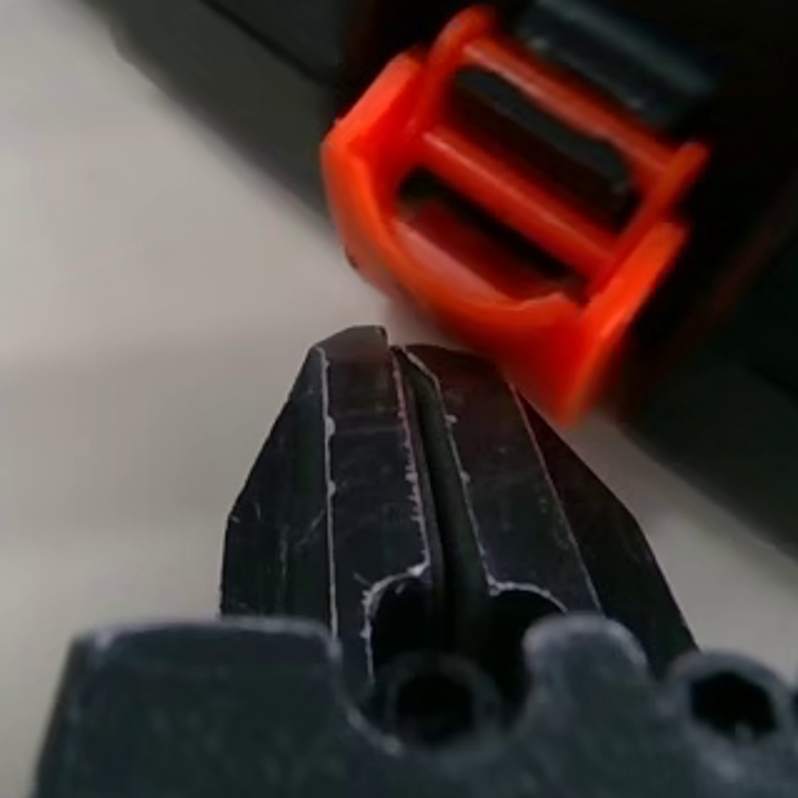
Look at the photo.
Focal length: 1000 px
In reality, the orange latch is 29 mm wide.
